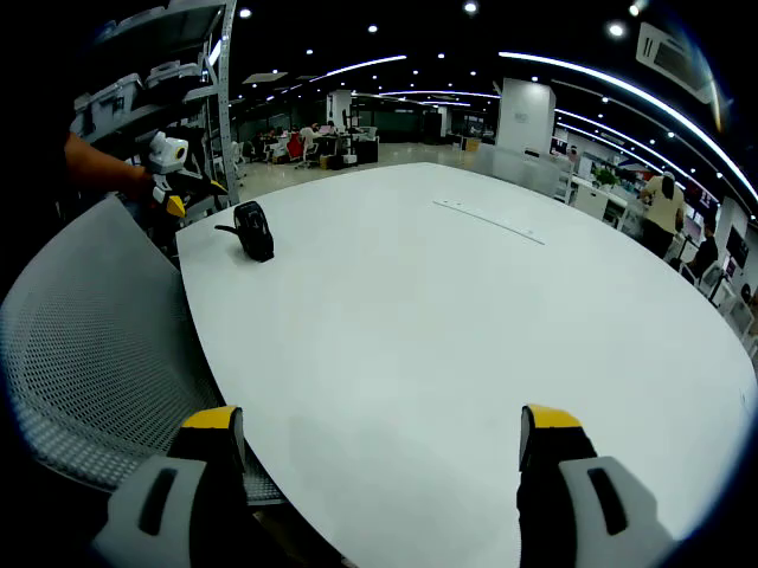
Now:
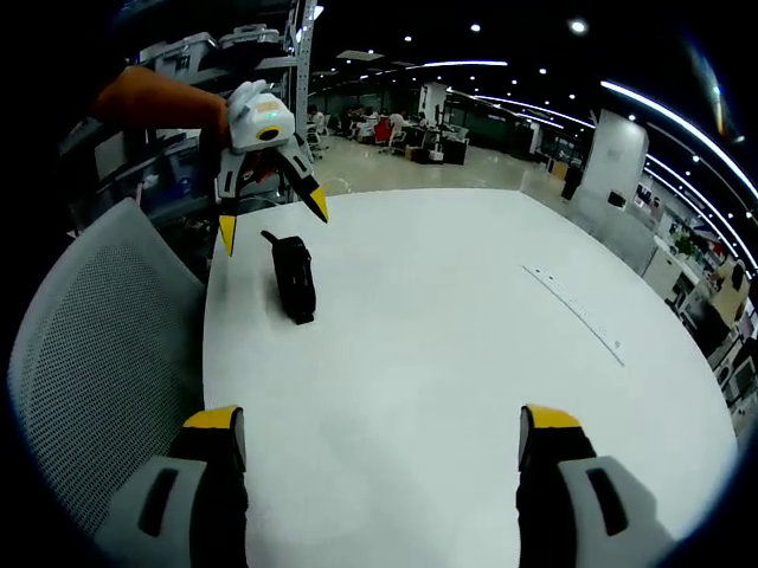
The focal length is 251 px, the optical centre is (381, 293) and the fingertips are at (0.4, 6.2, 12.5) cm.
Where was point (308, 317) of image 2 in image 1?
[269, 255]
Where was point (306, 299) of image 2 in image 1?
[265, 243]
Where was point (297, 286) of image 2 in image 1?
[257, 230]
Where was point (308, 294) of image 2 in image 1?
[267, 239]
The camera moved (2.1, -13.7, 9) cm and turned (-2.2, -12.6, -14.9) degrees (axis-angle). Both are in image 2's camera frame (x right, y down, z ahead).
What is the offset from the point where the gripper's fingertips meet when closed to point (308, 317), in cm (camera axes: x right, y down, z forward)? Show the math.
Match in image 1: (269, 255)
Lens distortion: too large to triangulate
Estimated depth ≈ 30.9 cm
Right of the camera ≈ -9.4 cm
Down from the camera ≈ 3.1 cm
Offset = (right, down, depth) − fingertips = (-9.4, 3.1, 30.9) − (0.4, 6.2, 12.5) = (-9.8, -3.1, 18.4) cm
Would the fingertips close on that exact spot? no
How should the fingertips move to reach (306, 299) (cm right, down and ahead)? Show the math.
Match in image 1: (265, 243)
Lens distortion: too large to triangulate
Estimated depth ≈ 30.1 cm
Right of the camera ≈ -9.4 cm
Down from the camera ≈ 0.9 cm
Offset = (right, down, depth) − fingertips = (-9.4, 0.9, 30.1) − (0.4, 6.2, 12.5) = (-9.8, -5.3, 17.6) cm
Would the fingertips close on that exact spot? no
